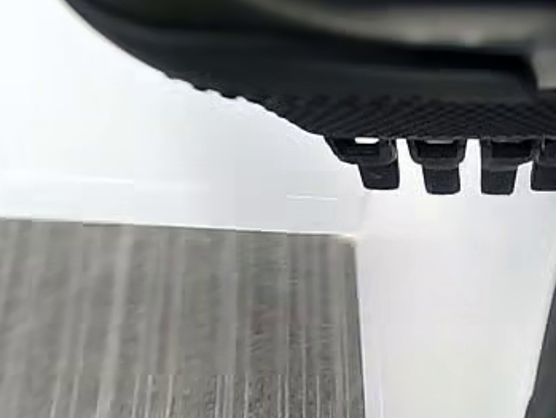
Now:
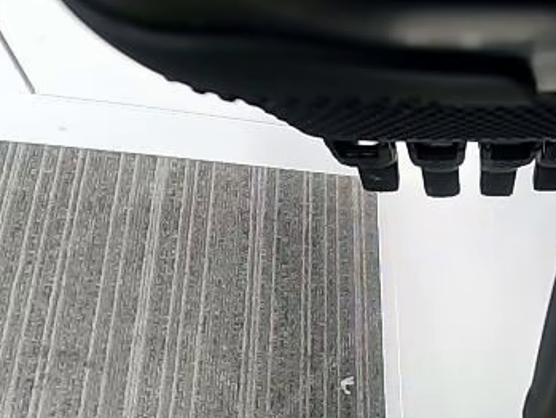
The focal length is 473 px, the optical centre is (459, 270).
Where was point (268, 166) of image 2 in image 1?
[241, 229]
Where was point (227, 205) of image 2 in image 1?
[197, 272]
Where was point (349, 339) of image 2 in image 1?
[330, 411]
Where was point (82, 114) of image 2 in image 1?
[38, 186]
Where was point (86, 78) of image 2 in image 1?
[43, 154]
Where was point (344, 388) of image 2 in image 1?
out of view
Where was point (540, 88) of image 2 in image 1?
on the gripper
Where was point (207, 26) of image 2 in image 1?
on the gripper
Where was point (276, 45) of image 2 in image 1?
on the gripper
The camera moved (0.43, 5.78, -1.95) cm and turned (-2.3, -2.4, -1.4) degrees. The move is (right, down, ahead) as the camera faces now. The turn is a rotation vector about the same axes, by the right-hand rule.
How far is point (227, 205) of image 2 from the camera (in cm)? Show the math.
In image 1: (197, 272)
Lens distortion: small
Corrected for the turn = (197, 272) rotated by (2.3, 2.4, 1.4) degrees = (222, 247)
Disparity in y = 247 - 205 = 42 px
Pixels from centre = 247 - 270 = -23 px
Depth = (focal length × move down - pixels from centre × move ahead) / disparity = (473 × 5.78 - (-23) × (-1.95)) / 42 = (2733.94 - 44.85) / 42 = 2689.09 / 42 = 64.0 cm
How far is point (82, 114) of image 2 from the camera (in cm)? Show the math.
In image 1: (38, 186)
Lens distortion: small
Corrected for the turn = (38, 186) rotated by (2.3, 2.4, 1.4) degrees = (71, 160)
Disparity in y = 160 - 114 = 46 px
Pixels from centre = 160 - 270 = -110 px
Depth = (focal length × move down - pixels from centre × move ahead) / disparity = (473 × 5.78 - (-110) × (-1.95)) / 46 = (2733.94 - 214.5) / 46 = 2519.44 / 46 = 54.8 cm
